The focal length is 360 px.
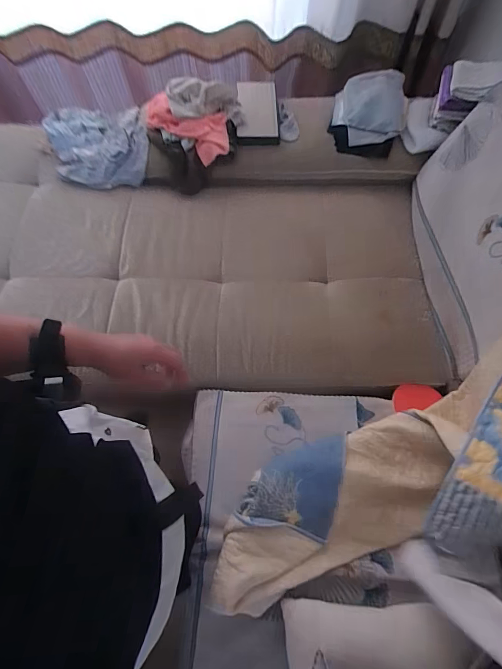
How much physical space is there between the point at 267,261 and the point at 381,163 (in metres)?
0.543

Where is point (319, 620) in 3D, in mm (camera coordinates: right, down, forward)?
(142, 589, 734)

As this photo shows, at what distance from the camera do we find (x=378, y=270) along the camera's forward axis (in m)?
1.107

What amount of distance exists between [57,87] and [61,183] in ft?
2.220

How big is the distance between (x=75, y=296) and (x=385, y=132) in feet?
3.769

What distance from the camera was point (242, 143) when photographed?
1201 millimetres

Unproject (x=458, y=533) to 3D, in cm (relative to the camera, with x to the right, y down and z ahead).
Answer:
(36.8, 35.3, 63.1)

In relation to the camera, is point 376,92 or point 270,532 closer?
point 270,532

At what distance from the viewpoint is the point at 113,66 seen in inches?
59.72

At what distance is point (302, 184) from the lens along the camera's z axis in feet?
4.130

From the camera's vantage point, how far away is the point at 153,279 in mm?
1109

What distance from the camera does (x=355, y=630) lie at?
27.99 inches

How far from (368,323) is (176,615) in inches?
34.80

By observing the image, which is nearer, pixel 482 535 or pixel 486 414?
pixel 482 535

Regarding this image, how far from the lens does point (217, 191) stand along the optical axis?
1.234 meters

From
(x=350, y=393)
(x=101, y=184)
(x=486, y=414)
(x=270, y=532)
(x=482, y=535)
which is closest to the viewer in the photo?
(x=482, y=535)

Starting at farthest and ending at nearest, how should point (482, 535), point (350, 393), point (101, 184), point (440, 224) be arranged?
point (101, 184) > point (440, 224) > point (350, 393) > point (482, 535)

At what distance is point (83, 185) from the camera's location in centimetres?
123.9

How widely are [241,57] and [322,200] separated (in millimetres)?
816

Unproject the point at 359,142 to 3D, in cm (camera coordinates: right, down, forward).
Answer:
(36.4, -64.8, 119.9)

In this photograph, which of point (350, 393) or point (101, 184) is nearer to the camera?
point (350, 393)

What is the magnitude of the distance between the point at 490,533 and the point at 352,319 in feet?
2.013

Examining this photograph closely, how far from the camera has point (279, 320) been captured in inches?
42.59
